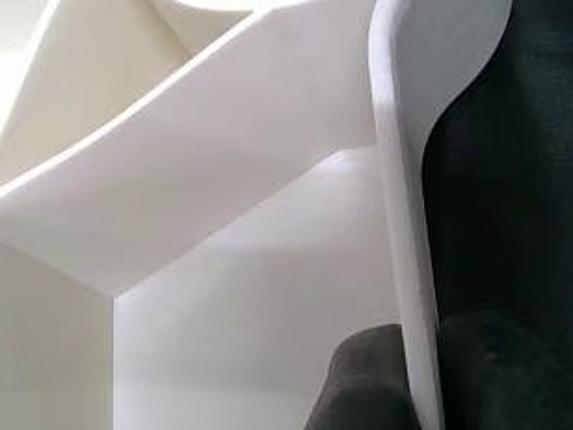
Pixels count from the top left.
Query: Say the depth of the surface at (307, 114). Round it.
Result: 12 centimeters.
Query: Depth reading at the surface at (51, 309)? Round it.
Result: 13 centimeters.
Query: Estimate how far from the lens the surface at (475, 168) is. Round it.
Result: 13 centimeters.
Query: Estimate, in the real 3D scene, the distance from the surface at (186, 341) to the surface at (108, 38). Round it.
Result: 5 centimeters.
